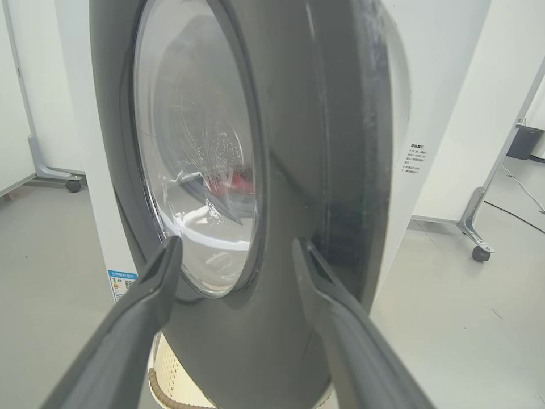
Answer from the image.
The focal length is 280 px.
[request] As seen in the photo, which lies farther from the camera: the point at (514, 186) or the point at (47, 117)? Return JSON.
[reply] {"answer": "point at (514, 186)"}
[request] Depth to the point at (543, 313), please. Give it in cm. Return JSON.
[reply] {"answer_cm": 85.3}
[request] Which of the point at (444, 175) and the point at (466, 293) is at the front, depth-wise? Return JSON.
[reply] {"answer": "point at (466, 293)"}
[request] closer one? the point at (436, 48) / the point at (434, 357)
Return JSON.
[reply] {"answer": "point at (436, 48)"}
